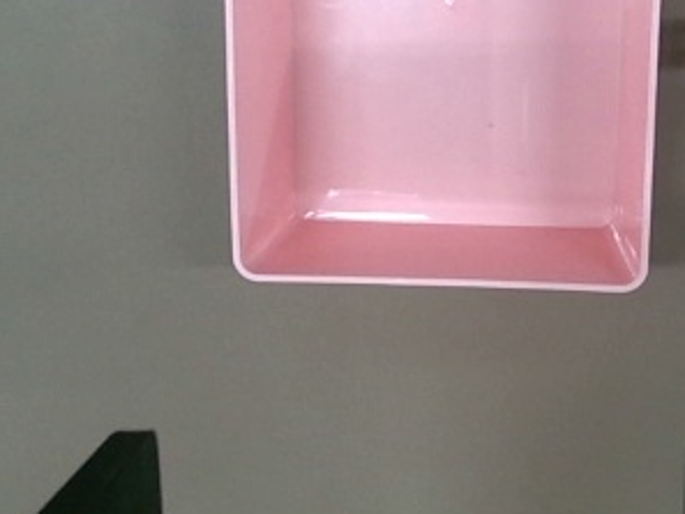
**Please give distance of the point at (139,446) from the point at (56,257). Report lengths in mm. Just the number.**
542

**depth from camera for the point at (31,471)
Report lengths in mm. Just the number.**
720

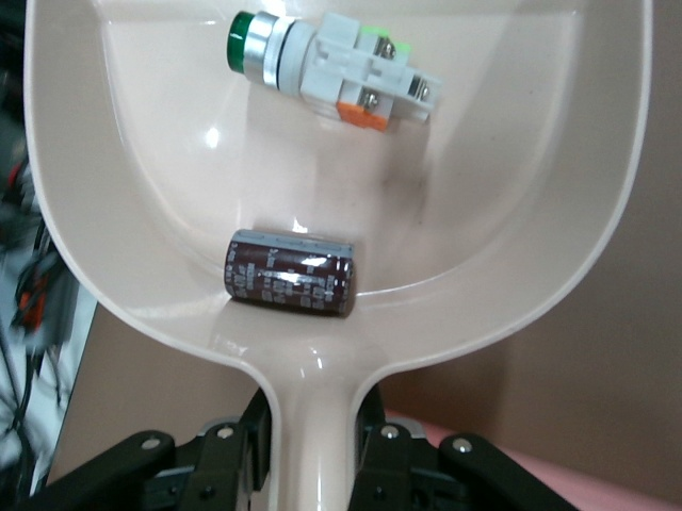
**Please give distance of the point at (282,39) from the point at (301,235). Report lengths in mm. Just the number.**
89

**depth from camera for the point at (301,235)
Report lengths in mm. Just the number.**
204

